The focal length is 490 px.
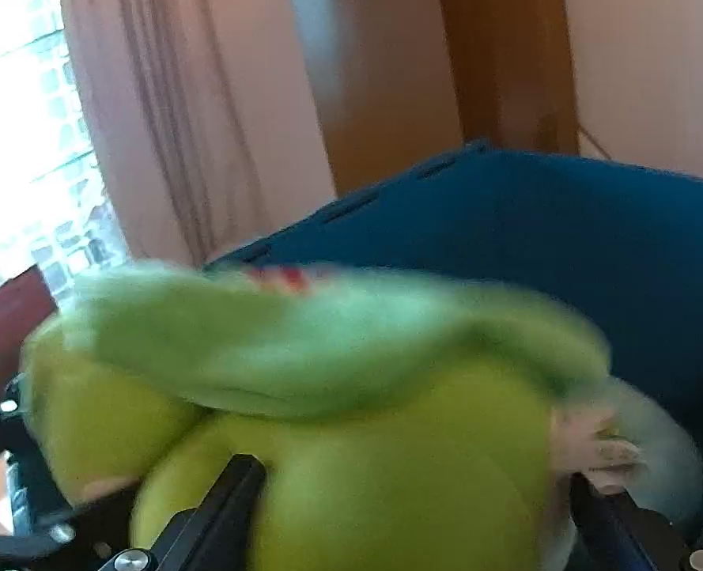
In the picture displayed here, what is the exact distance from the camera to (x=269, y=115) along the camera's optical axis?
1.218 m

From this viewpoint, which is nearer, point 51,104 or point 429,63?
point 429,63

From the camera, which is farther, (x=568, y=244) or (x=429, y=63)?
(x=429, y=63)

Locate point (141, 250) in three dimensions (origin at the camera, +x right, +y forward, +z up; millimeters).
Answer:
(-535, 1158, 96)

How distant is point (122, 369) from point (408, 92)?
0.594m

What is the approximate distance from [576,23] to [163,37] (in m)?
1.013

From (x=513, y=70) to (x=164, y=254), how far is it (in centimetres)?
93.3

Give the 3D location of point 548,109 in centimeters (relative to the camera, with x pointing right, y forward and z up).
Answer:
(24.3, 55.9, 23.0)

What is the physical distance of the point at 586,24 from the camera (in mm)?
531

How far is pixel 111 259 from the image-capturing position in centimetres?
145.8

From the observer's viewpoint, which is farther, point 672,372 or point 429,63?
point 429,63

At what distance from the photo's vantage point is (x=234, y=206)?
1.377 metres

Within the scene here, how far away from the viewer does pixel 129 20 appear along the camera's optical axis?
960mm

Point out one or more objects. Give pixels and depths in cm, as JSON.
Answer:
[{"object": "curtain", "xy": [152, 66], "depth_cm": 106.0}, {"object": "bin", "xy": [667, 264], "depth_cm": 41.3}]

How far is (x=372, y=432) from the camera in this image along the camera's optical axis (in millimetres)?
111

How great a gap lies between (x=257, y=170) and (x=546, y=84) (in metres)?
1.000

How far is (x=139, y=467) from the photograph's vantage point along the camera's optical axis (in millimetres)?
134

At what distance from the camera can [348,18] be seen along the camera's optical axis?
64.5 centimetres
